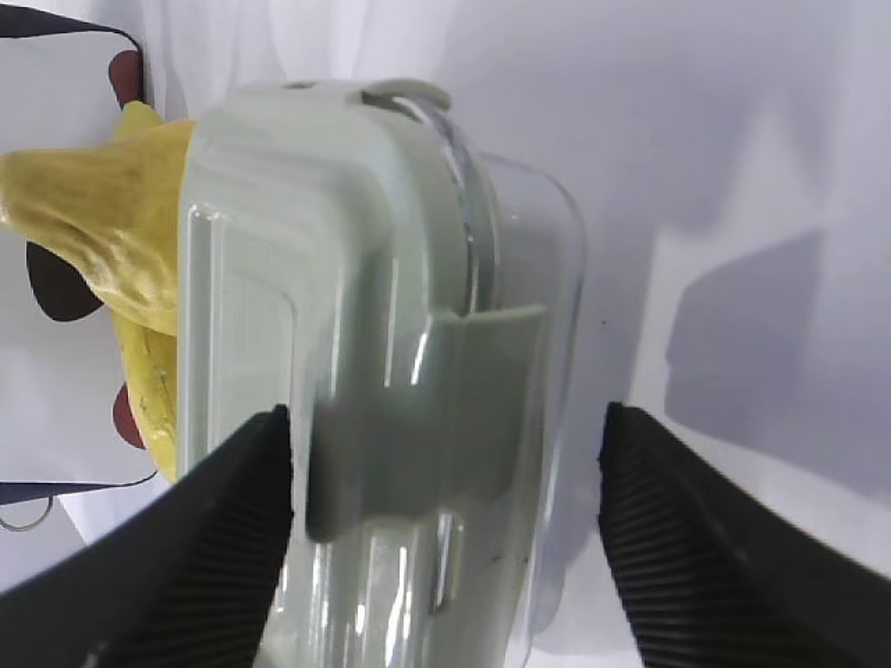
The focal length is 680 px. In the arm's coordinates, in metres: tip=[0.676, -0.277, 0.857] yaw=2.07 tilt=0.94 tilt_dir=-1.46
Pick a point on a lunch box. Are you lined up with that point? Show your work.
Lunch box: at (376, 280)
Where the gripper would land if lowered vertically: (442, 451)
Offset right in the picture ≈ 0.005 m, ignoring height (the point only appears left of the landing spot because of the viewpoint)
Offset up in the picture ≈ 0.032 m
Picture right, in the arm's axes = (cos(yaw), sin(yaw)) = (cos(2.07), sin(2.07)) = (-0.479, 0.878)
Picture up, in the arm's axes = (-sin(yaw), cos(yaw)) = (-0.878, -0.479)
Move = offset right * picture right + offset up * picture up = 0.005 * (-0.479, 0.878) + 0.032 * (-0.878, -0.479) = (-0.030, -0.011) m
Goal = tip + move = (0.676, -0.277) + (-0.030, -0.011) = (0.646, -0.288) m
Distance to move = sqrt((-0.030)^2 + (-0.011)^2) = 0.032 m
Lined up (within 0.02 m)? 0.032 >= 0.02, so no
